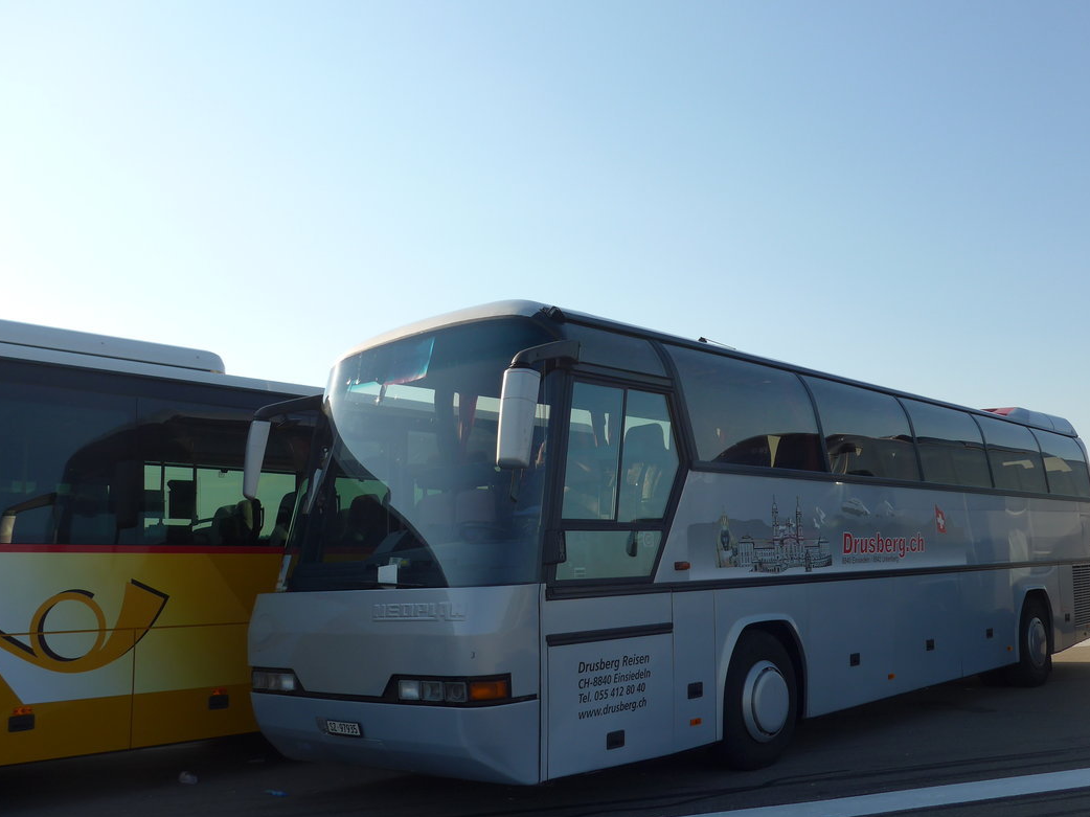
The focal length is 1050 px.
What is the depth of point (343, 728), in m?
6.62
